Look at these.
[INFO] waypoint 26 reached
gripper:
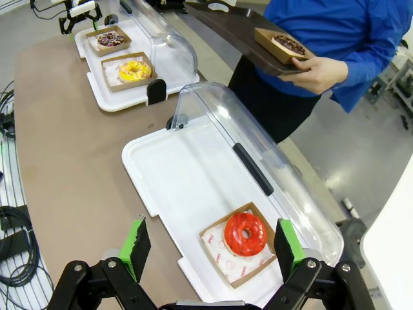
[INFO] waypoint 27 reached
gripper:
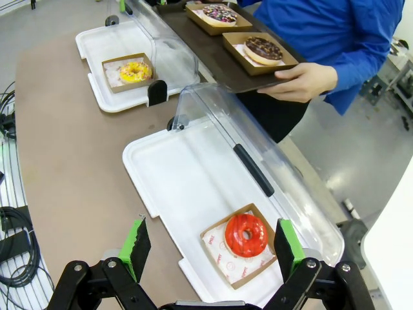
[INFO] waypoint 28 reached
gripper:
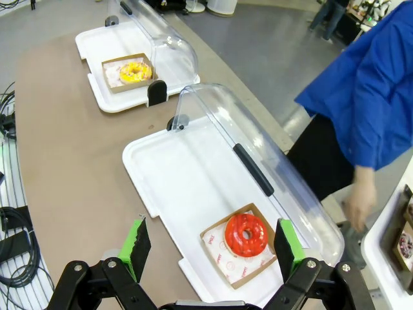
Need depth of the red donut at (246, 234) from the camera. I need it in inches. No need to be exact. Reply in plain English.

Roughly 18 in.

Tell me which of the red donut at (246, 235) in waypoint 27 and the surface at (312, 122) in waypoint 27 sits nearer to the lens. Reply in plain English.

It's the red donut at (246, 235) in waypoint 27.

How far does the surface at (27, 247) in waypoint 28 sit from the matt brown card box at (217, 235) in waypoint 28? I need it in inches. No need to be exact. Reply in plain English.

Around 20 in, point to point.

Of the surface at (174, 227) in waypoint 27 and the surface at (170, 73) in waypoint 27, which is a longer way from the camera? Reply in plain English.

The surface at (170, 73) in waypoint 27, I'd say.

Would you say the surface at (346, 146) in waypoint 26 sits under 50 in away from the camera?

no

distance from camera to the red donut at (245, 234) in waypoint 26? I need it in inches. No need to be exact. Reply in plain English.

18 in or so.

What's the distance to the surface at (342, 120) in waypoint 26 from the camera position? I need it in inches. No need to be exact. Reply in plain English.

Around 90 in.

